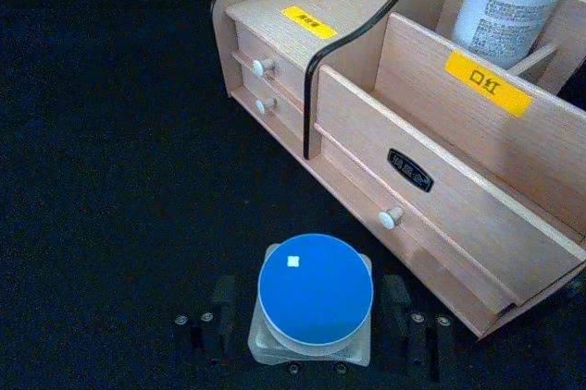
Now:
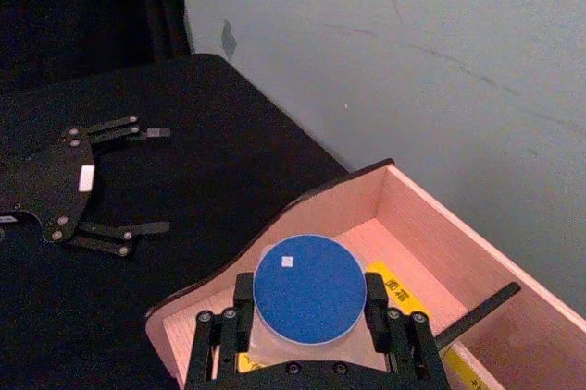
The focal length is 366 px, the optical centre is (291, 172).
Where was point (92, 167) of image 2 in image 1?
out of view
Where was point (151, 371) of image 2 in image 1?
[208, 96]
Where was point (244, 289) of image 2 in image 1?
on the gripper
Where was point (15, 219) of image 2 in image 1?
out of view
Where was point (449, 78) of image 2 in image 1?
out of view
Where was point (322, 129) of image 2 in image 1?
out of view
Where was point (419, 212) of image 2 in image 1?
out of view
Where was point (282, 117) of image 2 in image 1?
out of view
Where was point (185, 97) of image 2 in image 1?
out of view
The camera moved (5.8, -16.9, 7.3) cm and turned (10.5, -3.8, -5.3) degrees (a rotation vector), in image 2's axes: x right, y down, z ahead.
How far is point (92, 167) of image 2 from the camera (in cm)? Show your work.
In image 1: out of view, so can't triangulate
Estimated depth ~ 25.3 cm
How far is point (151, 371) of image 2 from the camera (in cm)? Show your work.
In image 1: (208, 96)
Lens distortion: small
Without the rotation = (208, 96) rotated by (-10.5, 3.8, 5.3) degrees = (239, 159)
Disparity in y = 159 - 371 = -212 px
Pixels from centre = 159 - 172 = -13 px
Depth = (focal length * move down - pixels from centre * move ahead) / disparity = (366 * (-16.9) - (-13) * 7.3) / (-212) = (-6185.4 - (-94.9)) / (-212) = -6090.5 / (-212) = 28.7 cm
